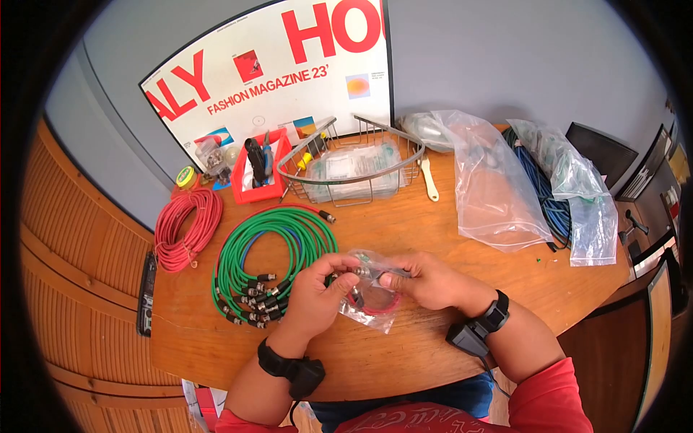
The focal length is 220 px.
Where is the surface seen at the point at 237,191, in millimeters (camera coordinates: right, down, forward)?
(-271, -96, 447)

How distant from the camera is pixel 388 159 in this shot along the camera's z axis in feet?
1.490

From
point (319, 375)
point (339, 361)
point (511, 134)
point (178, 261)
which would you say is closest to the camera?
point (319, 375)

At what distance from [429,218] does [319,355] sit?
31.9 centimetres

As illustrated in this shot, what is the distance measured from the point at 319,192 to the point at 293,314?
25.3 centimetres

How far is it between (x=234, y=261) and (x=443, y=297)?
15.74 inches

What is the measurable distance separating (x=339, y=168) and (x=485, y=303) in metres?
0.377

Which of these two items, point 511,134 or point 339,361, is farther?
point 511,134

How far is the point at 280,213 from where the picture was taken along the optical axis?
1.467 feet

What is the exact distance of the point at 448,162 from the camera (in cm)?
46.7

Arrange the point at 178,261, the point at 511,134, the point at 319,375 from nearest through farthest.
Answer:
the point at 319,375, the point at 178,261, the point at 511,134

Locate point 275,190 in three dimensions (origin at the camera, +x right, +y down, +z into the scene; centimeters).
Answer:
(-17.3, -9.1, 44.7)

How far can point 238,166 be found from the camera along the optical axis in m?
0.454

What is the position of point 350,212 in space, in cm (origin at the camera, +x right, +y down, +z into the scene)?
(-1.2, -4.1, 43.8)

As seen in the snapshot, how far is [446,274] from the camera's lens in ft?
0.887

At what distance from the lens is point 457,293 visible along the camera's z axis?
10.16 inches

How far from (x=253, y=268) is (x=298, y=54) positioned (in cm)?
45.1

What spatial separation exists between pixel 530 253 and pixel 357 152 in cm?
43.6

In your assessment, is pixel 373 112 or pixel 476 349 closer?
pixel 476 349

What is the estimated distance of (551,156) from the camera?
32.8 centimetres

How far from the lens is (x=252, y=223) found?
44.3cm

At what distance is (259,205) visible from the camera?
49.7 centimetres

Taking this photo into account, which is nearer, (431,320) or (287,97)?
(431,320)
